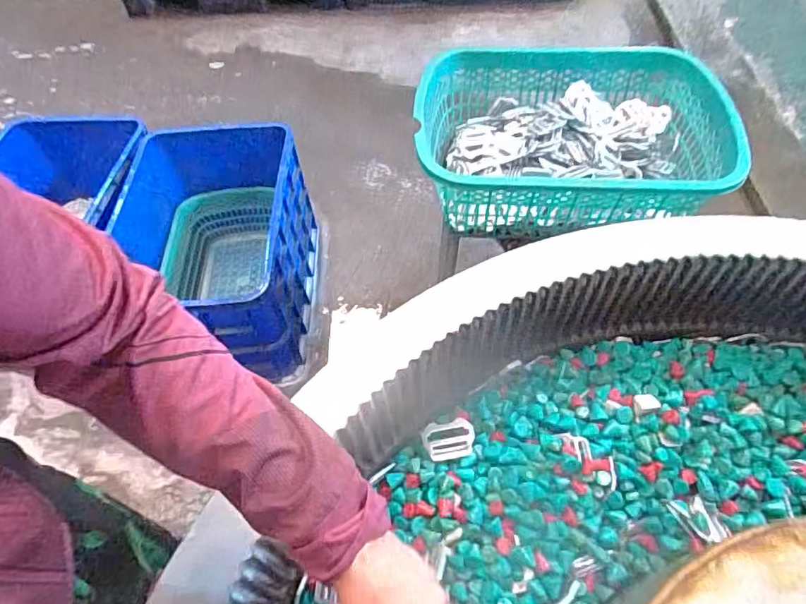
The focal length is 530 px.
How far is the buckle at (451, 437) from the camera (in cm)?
59.7
